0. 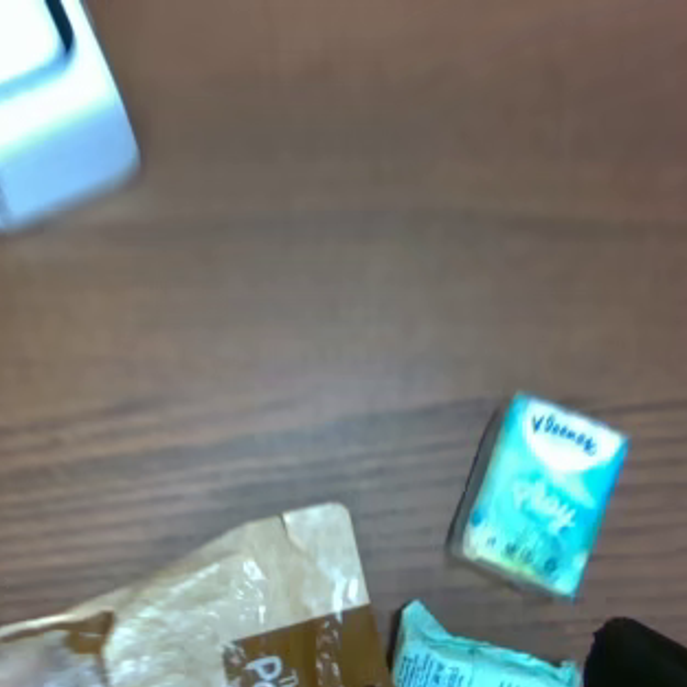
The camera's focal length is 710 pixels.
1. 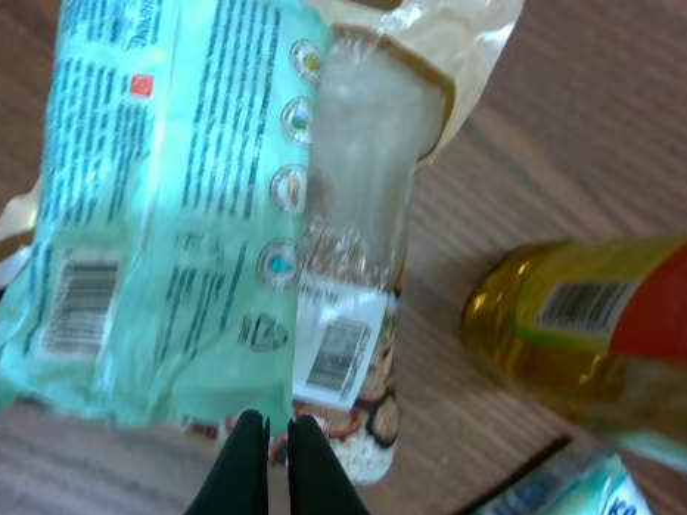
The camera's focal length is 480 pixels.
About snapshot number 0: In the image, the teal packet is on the right.
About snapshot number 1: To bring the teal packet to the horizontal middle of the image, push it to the right.
